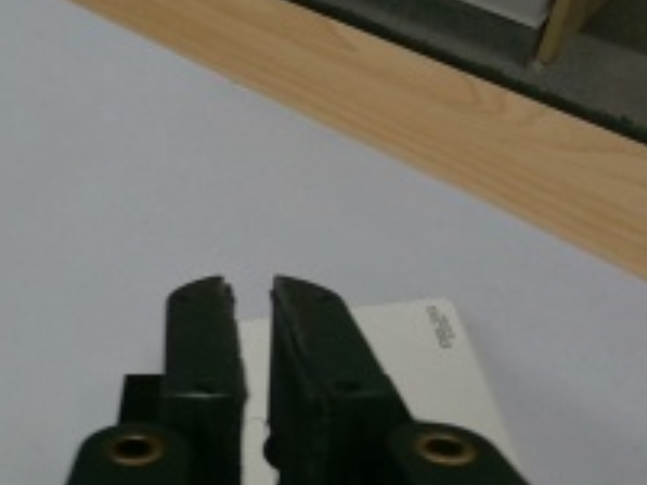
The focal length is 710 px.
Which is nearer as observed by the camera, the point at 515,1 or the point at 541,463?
the point at 541,463

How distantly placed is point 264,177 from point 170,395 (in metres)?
0.218

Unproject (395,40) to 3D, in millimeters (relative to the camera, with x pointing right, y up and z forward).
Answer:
(129, 387, 1443)

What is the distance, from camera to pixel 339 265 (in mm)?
261

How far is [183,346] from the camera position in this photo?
0.280ft

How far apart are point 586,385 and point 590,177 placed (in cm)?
12.3

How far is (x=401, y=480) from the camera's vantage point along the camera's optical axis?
0.069m

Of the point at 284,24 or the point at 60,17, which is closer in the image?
the point at 60,17

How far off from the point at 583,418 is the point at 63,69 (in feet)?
0.871

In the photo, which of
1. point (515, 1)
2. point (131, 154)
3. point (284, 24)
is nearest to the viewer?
point (131, 154)

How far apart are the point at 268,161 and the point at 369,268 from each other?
0.222 feet

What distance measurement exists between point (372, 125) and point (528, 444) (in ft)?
0.575

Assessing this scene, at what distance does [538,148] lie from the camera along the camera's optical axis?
0.342 metres

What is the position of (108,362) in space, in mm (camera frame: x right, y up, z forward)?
(-71, -40, 225)

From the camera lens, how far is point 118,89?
0.323m

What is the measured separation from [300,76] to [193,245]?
0.141 m

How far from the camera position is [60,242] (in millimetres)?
258

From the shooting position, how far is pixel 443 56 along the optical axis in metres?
1.424

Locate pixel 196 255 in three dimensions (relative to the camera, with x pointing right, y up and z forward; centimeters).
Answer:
(-4.7, -0.5, 25.9)

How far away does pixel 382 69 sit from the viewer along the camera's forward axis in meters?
0.377

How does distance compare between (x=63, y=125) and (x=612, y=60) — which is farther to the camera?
(x=612, y=60)

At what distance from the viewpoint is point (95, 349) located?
0.747 feet

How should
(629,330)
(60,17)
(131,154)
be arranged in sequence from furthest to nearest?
1. (60,17)
2. (131,154)
3. (629,330)
